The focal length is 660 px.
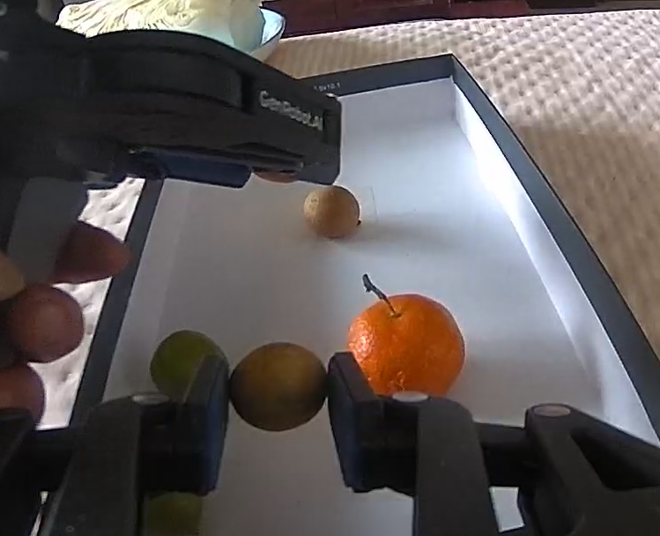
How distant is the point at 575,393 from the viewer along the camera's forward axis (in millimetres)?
213

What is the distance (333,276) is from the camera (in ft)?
0.939

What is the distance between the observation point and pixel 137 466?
7.6 cm

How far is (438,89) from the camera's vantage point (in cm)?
37.9

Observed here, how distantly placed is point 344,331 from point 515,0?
196.0 cm

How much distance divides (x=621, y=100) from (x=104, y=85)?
1.173ft

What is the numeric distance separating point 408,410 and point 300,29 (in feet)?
5.933

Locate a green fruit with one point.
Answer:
(180, 361)

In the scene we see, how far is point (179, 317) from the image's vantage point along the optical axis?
0.911 ft

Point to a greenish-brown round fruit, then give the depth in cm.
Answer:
[278,398], 12.9 cm

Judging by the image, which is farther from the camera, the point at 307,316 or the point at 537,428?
the point at 307,316

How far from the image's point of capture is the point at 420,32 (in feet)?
1.773

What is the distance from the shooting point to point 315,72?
49.1cm

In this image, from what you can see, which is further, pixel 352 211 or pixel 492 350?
pixel 352 211

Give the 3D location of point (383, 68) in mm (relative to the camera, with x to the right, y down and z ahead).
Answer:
(33, -117, 373)

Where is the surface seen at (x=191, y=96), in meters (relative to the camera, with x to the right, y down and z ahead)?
(-0.030, -0.038, 0.139)

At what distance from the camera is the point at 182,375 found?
22.2 cm

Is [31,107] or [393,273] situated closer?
[31,107]

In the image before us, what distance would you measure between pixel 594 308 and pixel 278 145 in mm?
118
